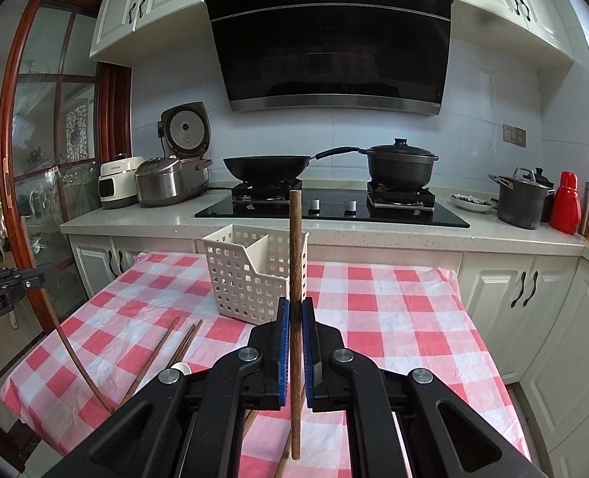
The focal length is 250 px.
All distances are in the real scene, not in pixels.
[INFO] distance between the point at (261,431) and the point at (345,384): 23.4 centimeters.
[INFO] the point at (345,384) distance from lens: 6.8 centimeters.
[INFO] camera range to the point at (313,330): 9.3 centimeters.
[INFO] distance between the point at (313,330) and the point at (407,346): 32.2 centimeters.
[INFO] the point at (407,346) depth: 33.7 centimeters.
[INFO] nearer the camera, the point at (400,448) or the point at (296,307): The point at (400,448).
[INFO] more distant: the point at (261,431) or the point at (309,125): The point at (309,125).
